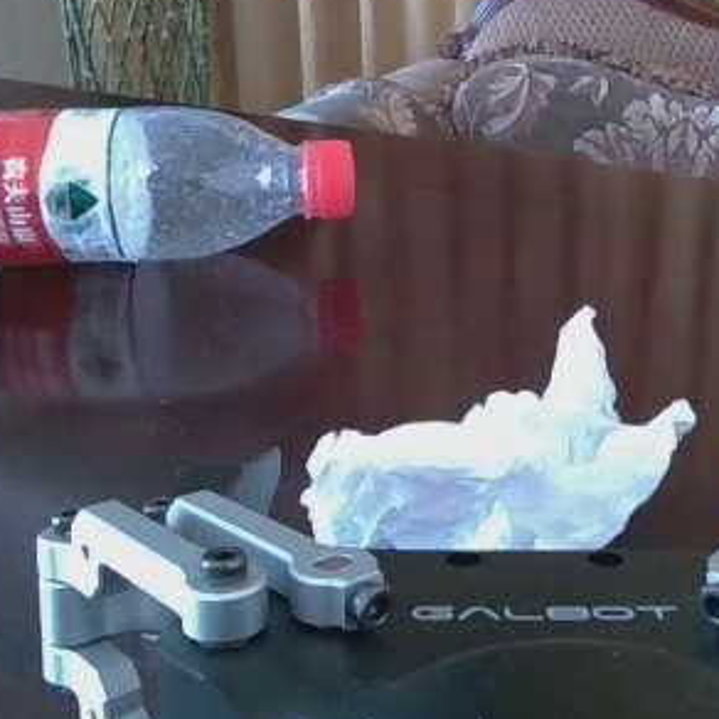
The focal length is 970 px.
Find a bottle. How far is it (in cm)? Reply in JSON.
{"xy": [84, 183], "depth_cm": 35.8}
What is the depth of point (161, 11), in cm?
197.9
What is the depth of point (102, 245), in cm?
36.9
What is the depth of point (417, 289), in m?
0.36
